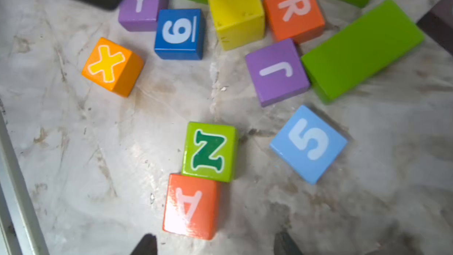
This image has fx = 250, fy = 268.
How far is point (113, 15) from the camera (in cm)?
19.3
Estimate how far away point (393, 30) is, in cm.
13.6
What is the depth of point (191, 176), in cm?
13.8
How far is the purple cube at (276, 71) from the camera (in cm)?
14.1
